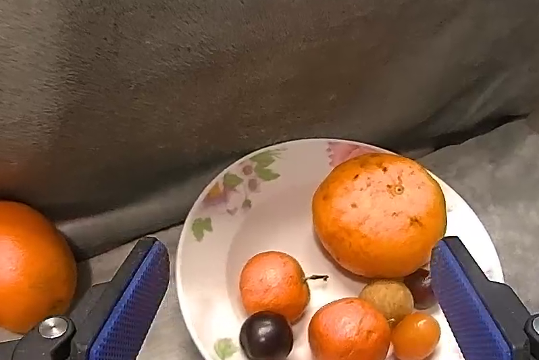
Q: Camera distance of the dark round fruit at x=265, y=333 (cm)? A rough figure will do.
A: 16 centimetres
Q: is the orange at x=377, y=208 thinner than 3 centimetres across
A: no
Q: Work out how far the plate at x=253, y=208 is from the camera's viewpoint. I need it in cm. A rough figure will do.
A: 24 centimetres
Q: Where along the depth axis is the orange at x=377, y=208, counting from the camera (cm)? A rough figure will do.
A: 20 centimetres
